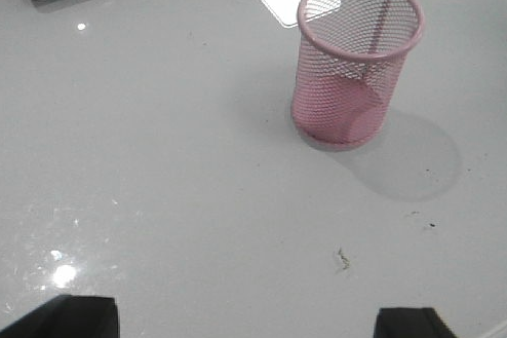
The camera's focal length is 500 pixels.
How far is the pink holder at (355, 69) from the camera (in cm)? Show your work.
True size: about 7.6 cm
Edge pixels: (297, 67), (399, 73)
Apparent size = sqrt((399 - 297)^2 + (73 - 67)^2) = 102 px
Distance = focal length * true size / apparent size = 500 * 7.6 / 102 = 37.3 cm
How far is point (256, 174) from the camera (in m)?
0.406
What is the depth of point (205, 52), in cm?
47.9
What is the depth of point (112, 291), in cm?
35.4
